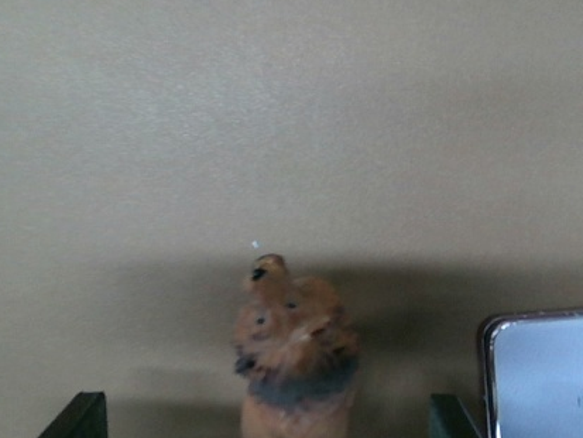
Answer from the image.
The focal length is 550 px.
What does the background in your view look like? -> It's a plain, smooth greyish-beige surface with some soft shadows.
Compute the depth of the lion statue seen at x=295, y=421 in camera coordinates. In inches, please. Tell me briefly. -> In camera coordinates, the lion statue seen at x=295, y=421 has a depth of 5.7 in.
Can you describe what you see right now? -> I see a small brown animal figurine with a dark band around its neck, part of a phone-like object with a shiny rim at the right edge, and the dark tips of my gripper at the bottom.
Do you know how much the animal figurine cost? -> No, I can't tell its price.
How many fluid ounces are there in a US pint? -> There are 16 US fluid ounces in a US pint.
